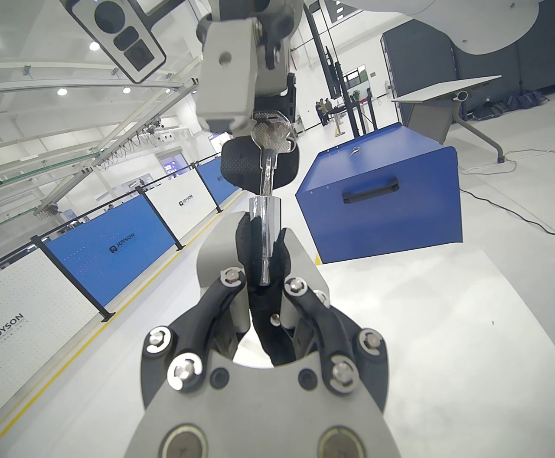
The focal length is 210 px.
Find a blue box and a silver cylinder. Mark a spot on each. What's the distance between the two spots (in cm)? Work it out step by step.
Blue box: pixel (392, 196), depth ≈ 54.9 cm
Silver cylinder: pixel (265, 207), depth ≈ 12.2 cm
Gap in the image plane ≈ 35.0 cm
Depth gap = 54.9 - 12.2 = 42.7 cm
Straight-line distance = √(gap in the image plane² + depth gap²) = √(35.0² + 42.7²) = 55.2 cm
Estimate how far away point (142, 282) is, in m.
2.90
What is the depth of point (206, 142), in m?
6.48
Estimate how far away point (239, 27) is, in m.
0.10
